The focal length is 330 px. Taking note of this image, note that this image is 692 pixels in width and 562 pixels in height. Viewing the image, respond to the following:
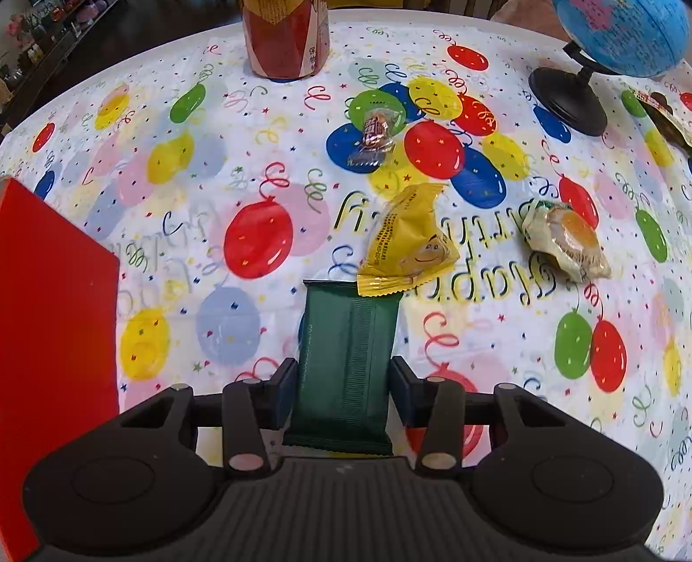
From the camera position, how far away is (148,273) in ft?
0.595

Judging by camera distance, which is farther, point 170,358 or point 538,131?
point 538,131

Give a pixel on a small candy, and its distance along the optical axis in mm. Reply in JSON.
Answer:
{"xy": [376, 134], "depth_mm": 203}

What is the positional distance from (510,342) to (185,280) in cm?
19.3

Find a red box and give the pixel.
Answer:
(47, 323)

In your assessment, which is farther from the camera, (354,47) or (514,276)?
(354,47)

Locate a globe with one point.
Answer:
(619,29)

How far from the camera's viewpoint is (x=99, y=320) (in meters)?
0.155

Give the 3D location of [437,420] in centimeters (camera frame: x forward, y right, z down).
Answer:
(7.5, 2.3, 3.5)

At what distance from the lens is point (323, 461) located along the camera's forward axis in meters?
0.060

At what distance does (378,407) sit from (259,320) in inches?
3.08

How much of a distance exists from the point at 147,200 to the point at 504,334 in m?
0.250

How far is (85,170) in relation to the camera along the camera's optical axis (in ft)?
0.701

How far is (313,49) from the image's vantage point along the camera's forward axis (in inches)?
8.49

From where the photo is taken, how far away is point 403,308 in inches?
6.91

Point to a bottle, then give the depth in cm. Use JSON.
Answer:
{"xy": [283, 33], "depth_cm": 19.2}

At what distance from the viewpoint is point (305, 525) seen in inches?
1.68

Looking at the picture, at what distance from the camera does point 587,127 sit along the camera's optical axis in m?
0.225

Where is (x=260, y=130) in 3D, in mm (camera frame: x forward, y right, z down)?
(218, -62, -111)

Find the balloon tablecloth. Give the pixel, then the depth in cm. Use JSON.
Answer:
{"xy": [259, 139], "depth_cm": 21.4}

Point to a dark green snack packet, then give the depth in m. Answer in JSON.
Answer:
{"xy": [347, 345], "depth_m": 0.147}

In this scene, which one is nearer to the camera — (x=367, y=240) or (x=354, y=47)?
(x=367, y=240)

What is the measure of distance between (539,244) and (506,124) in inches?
4.90
